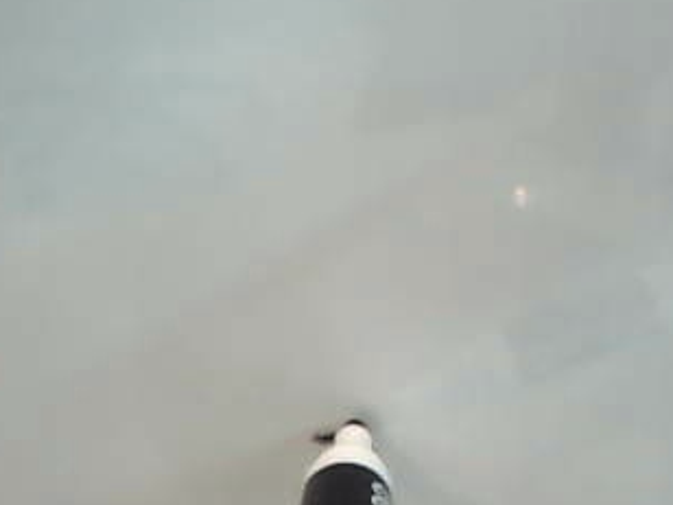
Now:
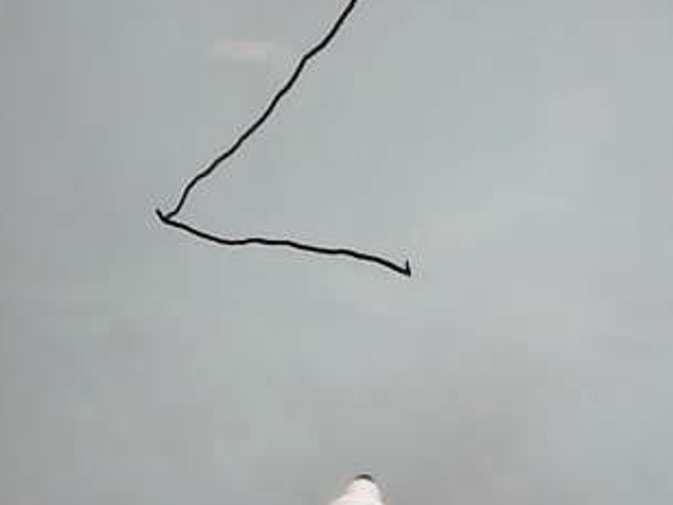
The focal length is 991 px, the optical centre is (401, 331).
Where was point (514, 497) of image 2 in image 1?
out of view
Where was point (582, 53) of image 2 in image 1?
out of view
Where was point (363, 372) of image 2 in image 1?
out of view
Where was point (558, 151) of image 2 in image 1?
out of view
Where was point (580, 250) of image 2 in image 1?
out of view
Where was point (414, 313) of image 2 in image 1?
out of view
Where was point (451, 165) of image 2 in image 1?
out of view
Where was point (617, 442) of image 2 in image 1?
out of view
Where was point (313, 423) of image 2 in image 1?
out of view
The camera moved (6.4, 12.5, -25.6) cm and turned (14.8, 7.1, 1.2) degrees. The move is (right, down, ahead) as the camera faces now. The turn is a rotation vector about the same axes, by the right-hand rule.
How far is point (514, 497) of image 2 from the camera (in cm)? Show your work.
Same point in image 1: out of view, so can't triangulate
Depth ~ 37.9 cm
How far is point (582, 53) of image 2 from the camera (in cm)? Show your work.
Same point in image 1: out of view, so can't triangulate
Depth ~ 32.4 cm
